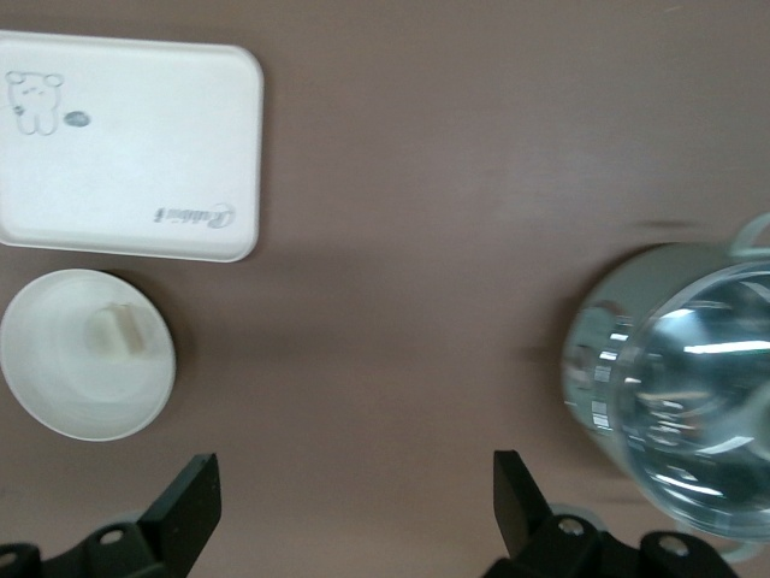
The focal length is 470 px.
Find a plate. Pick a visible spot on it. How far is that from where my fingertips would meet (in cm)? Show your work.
Where the fingertips would meet: at (357, 460), depth ≈ 16.4 cm
Plate: at (60, 373), depth ≈ 53.1 cm
Ahead = object depth - fingertip depth = 53.1 - 16.4 = 36.7 cm
Right of the fingertips ≈ -36.6 cm
Down from the fingertips ≈ 3.6 cm
Distance = sqrt(ahead^2 + right^2 + down^2) = sqrt(36.7^2 + (-36.6)^2 + 3.6^2) = 52.0 cm
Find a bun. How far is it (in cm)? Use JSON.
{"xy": [116, 328], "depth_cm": 52.0}
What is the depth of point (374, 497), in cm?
54.8
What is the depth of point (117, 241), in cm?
51.0
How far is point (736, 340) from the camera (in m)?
0.45
